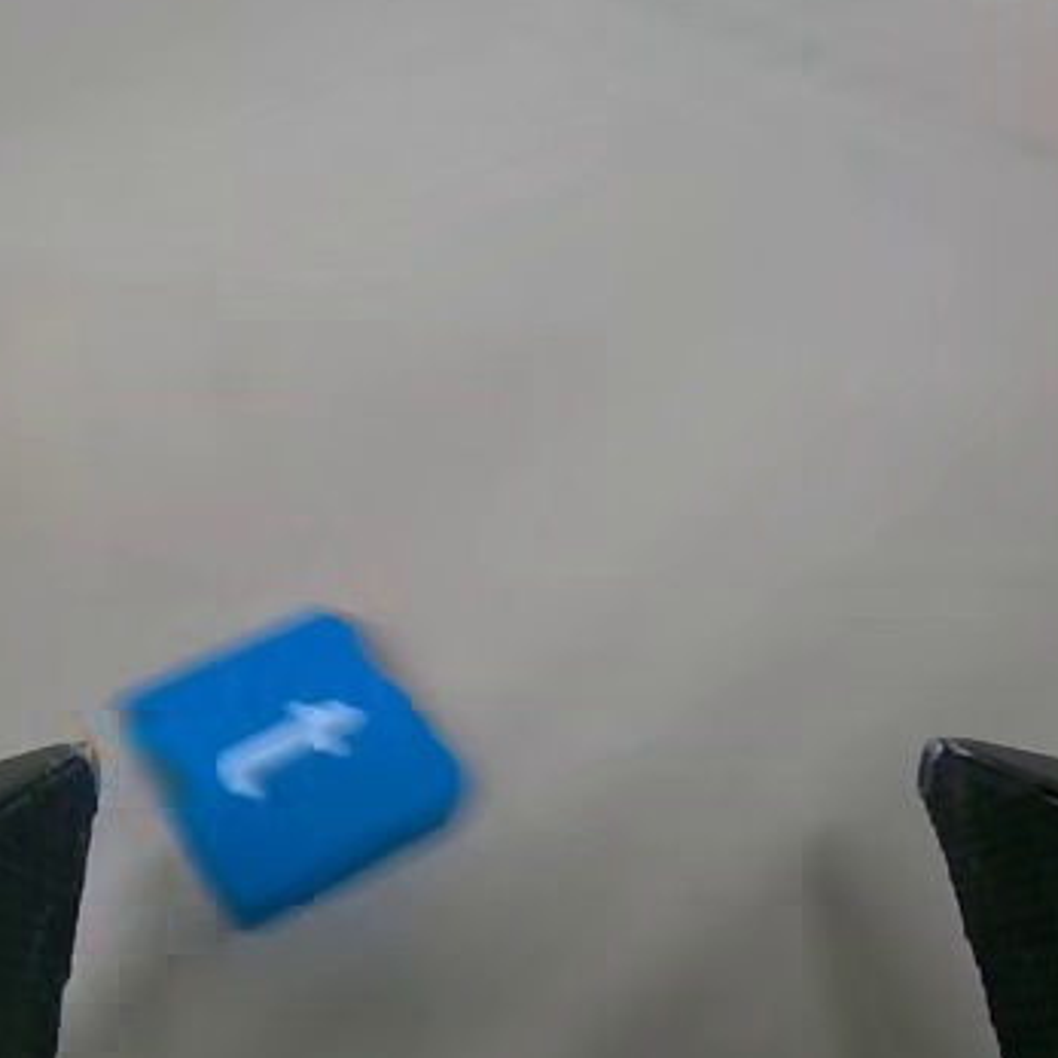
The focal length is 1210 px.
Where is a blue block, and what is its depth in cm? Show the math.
Location: (300, 769)
Opposite edges: (175, 822), (401, 694)
Apparent span = √((401 - 175)² + (822 - 694)²) = 260 px
Real span ≈ 3.0 cm
Depth = focal length · real span / apparent span = 1210 · 3.0 / 260 = 14.0 cm
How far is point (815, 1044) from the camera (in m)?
0.12
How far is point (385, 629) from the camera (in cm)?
16.2
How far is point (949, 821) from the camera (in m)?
0.10
